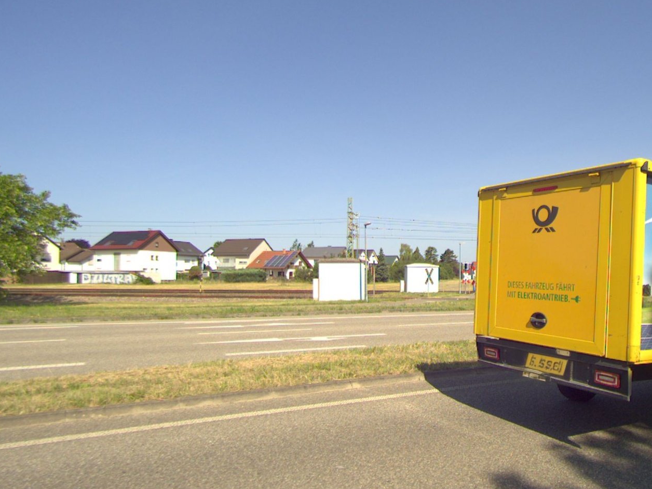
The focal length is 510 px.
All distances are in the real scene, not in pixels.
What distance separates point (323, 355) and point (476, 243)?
225 inches

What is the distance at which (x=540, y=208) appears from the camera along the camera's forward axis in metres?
3.17

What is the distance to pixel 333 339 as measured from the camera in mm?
12045

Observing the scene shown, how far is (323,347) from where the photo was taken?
10.7m

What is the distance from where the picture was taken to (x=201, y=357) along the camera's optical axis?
9370 mm

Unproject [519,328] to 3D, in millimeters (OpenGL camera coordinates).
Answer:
(1244, -520, -3147)

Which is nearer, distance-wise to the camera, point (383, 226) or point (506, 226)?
point (506, 226)

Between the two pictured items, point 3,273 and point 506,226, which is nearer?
point 506,226

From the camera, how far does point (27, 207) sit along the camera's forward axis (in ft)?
109

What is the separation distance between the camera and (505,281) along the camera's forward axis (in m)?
3.27

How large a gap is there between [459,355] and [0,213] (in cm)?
3004

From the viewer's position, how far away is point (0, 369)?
8.54 m

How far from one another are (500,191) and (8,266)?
94.3 feet

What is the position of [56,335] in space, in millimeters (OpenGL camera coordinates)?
(-6469, -2135, -13124)

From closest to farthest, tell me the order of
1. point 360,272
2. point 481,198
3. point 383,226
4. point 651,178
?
1. point 481,198
2. point 651,178
3. point 383,226
4. point 360,272

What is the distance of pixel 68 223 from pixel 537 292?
1318 inches

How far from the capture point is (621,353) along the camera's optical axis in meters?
3.55

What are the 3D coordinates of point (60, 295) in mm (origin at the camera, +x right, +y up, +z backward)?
(-20313, -3857, -42012)

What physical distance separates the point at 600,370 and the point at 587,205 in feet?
4.53

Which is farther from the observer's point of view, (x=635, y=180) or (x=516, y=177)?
(x=635, y=180)

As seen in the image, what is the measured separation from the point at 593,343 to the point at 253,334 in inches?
407

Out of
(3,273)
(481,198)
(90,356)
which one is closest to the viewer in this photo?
(481,198)

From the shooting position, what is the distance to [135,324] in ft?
52.5
